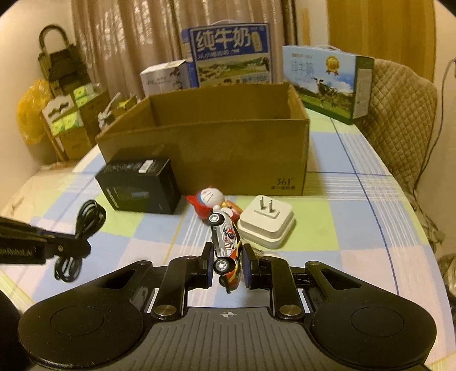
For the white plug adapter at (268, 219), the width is 6.5 cm.
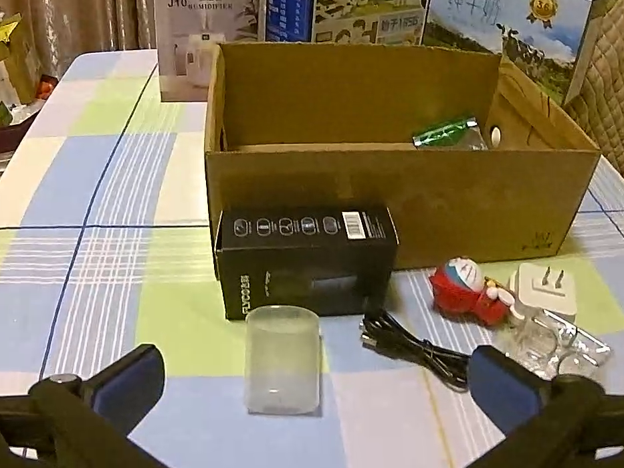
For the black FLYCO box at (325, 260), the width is 7.6 cm.
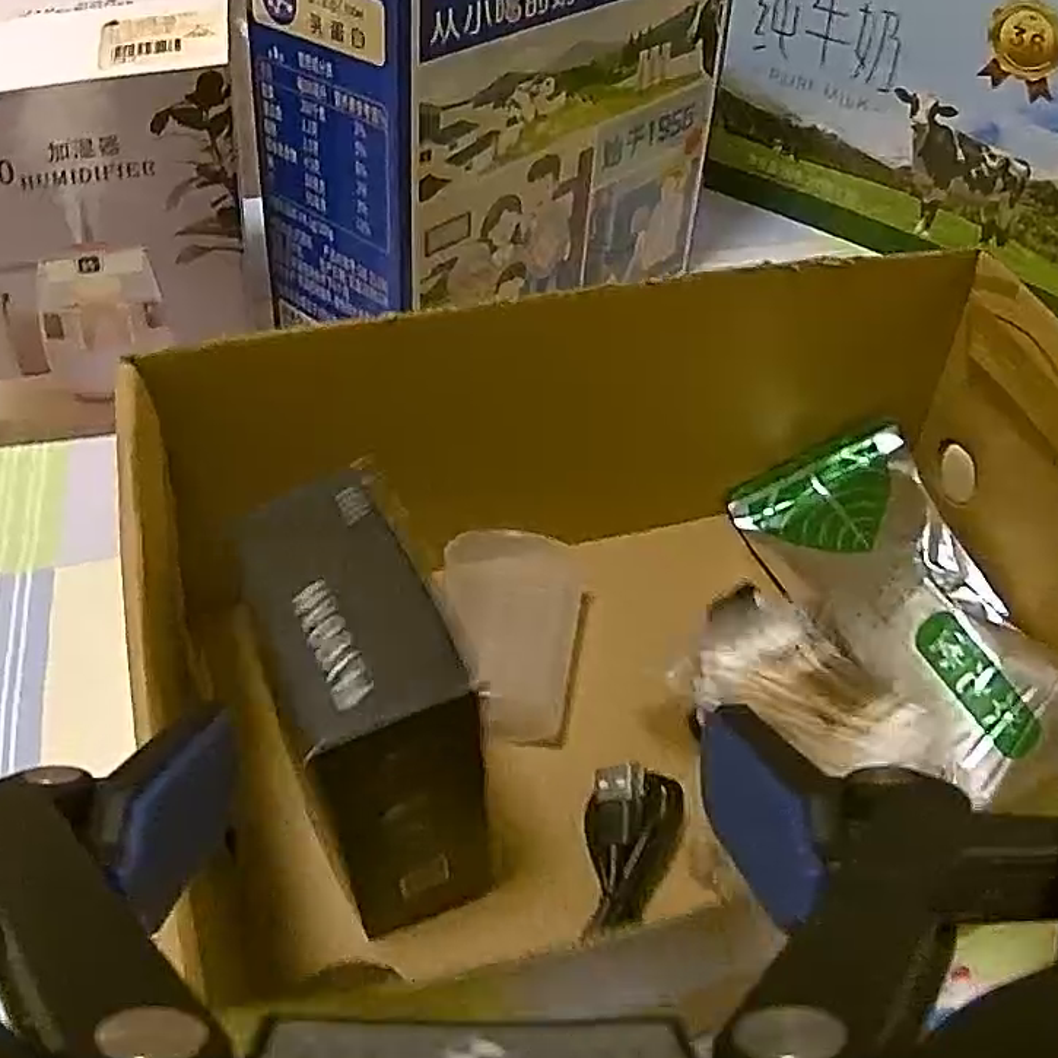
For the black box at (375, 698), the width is 4.3 cm.
